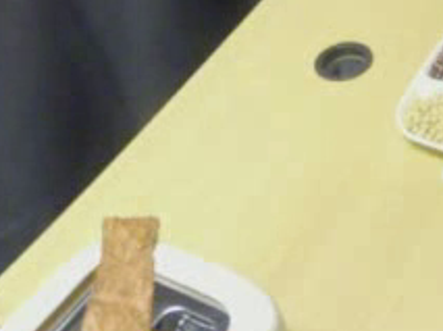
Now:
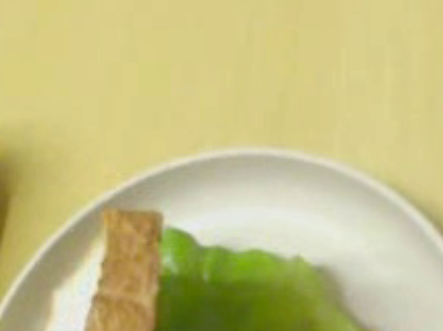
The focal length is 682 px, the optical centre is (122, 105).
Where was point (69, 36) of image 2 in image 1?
[430, 286]
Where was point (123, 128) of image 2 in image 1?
out of view
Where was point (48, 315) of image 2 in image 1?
out of view
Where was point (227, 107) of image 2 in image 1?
out of view
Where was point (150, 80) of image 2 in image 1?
out of view
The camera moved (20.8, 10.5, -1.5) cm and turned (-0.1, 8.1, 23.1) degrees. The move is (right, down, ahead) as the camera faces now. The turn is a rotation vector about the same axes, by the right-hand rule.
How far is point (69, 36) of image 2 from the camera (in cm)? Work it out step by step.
Match in image 1: (430, 286)
Lens distortion: too large to triangulate
Estimated depth: about 42.8 cm
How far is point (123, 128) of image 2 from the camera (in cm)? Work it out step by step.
Match in image 1: out of view, so can't triangulate
Estimated depth: about 34.9 cm
